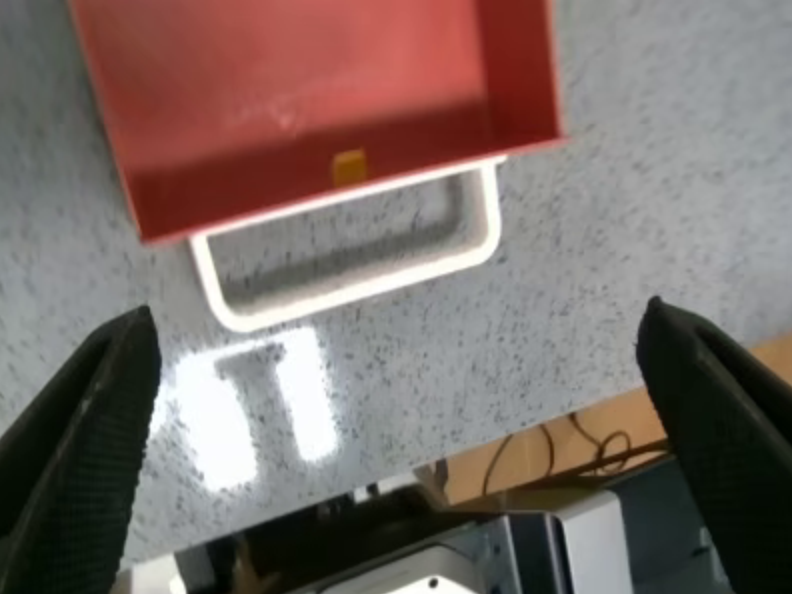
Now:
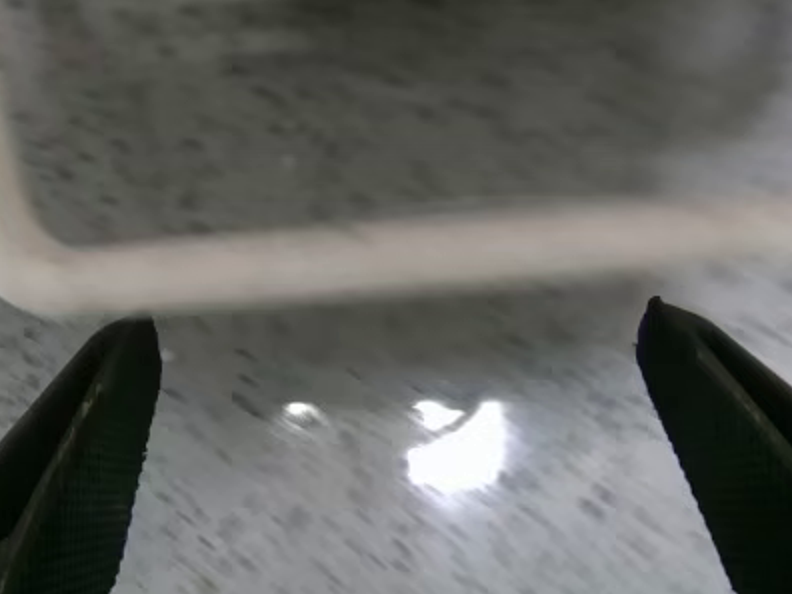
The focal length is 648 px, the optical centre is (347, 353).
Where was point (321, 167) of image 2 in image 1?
[271, 85]
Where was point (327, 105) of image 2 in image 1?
[269, 58]
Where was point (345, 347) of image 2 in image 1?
[295, 166]
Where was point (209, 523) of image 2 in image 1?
[247, 269]
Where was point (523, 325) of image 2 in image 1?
[366, 144]
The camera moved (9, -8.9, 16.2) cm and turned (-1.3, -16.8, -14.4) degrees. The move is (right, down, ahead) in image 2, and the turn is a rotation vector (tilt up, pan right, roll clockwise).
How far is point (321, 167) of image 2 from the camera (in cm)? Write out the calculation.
Same point in image 1: (271, 85)
Lens distortion: small
Without the rotation = (271, 85) rotated by (1.3, 16.8, 14.4) degrees = (535, 74)
Disparity in x = 535 − 321 = 214 px
Pixels from centre = 535 − 347 = 188 px
Depth = (focal length × move right − pixels from centre × move ahead) / disparity = (648 × 9 − 188 × 16.2) / 214 = (5832 − 3045.6) / 214 = 2786.4 / 214 = 13.0 cm
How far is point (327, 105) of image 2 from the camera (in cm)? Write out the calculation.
Same point in image 1: (269, 58)
Lens distortion: small
Without the rotation = (269, 58) rotated by (1.3, 16.8, 14.4) degrees = (540, 46)
Disparity in x = 540 − 327 = 213 px
Pixels from centre = 540 − 347 = 193 px
Depth = (focal length × move right − pixels from centre × move ahead) / disparity = (648 × 9 − 193 × 16.2) / 213 = (5832 − 3126.6) / 213 = 2705.4 / 213 = 12.7 cm
